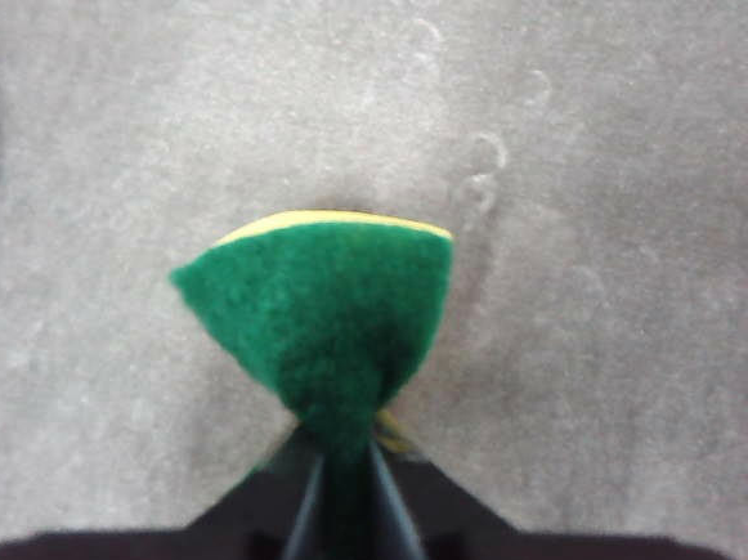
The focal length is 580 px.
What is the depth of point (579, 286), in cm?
15.4
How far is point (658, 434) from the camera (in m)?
0.146
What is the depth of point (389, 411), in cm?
15.2
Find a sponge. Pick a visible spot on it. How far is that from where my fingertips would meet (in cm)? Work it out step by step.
Where the fingertips would meet: pixel (345, 419), depth ≈ 13.4 cm
Sponge: pixel (323, 301), depth ≈ 11.5 cm
Ahead = object depth - fingertip depth = 11.5 - 13.4 = -1.9 cm
Right of the fingertips ≈ -0.4 cm
Down from the fingertips ≈ -2.7 cm
Total distance = √(ahead² + right² + down²) = √((-1.9)² + (-0.4)² + (-2.7)²) = 3.3 cm
